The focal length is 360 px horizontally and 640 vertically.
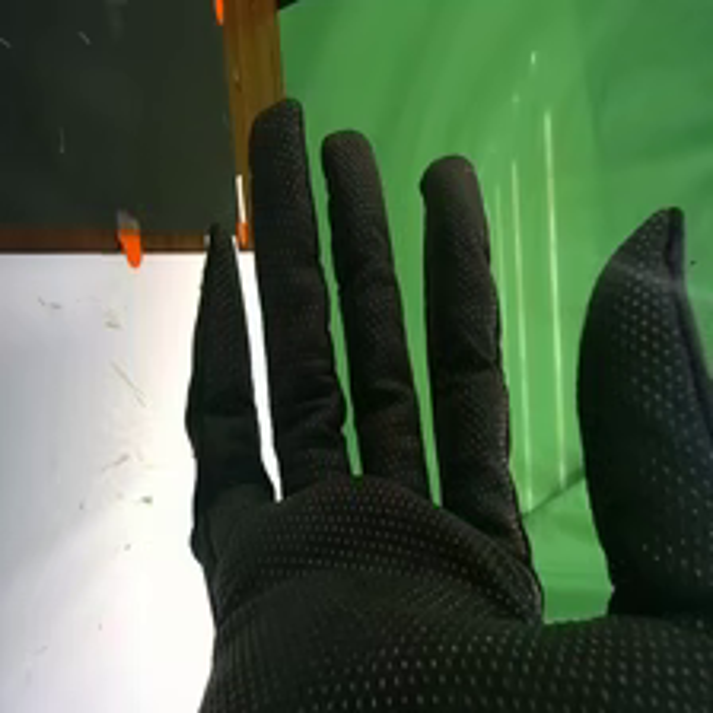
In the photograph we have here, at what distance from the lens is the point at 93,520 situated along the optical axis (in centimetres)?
18.2

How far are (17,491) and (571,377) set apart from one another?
4.340ft

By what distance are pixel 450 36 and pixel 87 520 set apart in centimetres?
122.6

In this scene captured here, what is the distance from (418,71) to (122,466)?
117.1 cm

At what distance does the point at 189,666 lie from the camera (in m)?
0.235

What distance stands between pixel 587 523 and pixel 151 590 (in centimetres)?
131.7

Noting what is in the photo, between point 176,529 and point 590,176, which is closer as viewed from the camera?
point 176,529

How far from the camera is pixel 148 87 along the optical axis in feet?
0.789

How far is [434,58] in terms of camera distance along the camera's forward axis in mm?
1163

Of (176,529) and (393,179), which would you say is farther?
(393,179)

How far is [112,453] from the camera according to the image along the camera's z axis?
0.194 metres

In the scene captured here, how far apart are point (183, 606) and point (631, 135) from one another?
4.416 ft

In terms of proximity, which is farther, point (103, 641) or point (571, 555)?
point (571, 555)

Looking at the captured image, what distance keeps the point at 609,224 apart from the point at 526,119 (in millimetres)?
319

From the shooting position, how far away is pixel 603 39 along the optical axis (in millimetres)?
1067

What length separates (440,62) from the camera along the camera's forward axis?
3.808 ft

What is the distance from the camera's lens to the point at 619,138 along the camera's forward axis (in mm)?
1087

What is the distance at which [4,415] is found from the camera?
0.150m

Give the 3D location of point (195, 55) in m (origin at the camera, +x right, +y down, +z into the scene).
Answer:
(-0.135, -0.138, 0.293)

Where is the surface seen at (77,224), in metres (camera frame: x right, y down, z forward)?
(-0.147, -0.038, 0.185)

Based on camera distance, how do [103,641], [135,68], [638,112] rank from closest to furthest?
[103,641] < [135,68] < [638,112]

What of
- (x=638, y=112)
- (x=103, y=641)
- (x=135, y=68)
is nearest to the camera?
(x=103, y=641)

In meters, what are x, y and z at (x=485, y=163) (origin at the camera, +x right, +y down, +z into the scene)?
(0.416, -0.355, 1.188)
